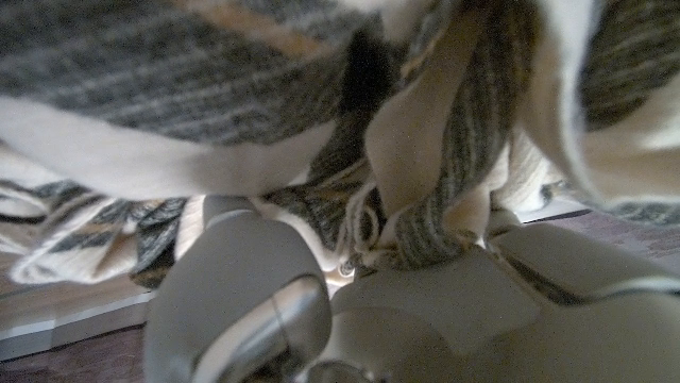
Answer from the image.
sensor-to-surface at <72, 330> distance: 475 millimetres
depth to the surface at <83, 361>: 438 millimetres
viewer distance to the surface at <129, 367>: 407 millimetres
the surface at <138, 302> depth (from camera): 461 millimetres
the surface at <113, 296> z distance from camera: 420 millimetres
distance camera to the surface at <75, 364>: 441 millimetres
